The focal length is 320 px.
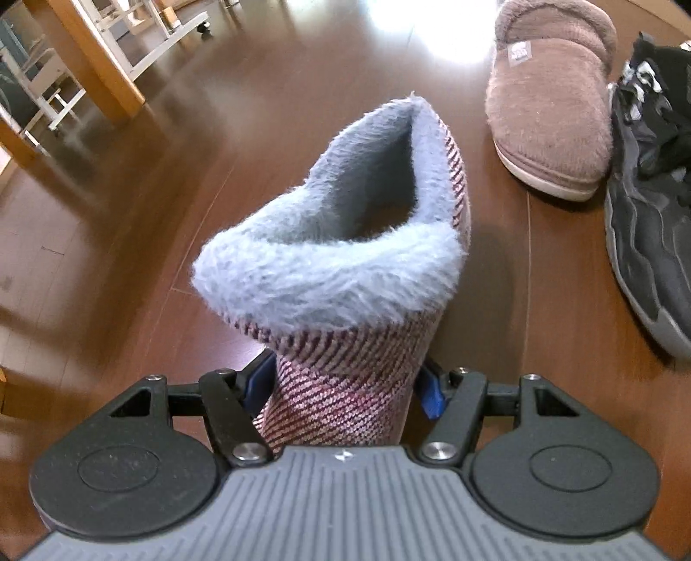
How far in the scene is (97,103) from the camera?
0.386m
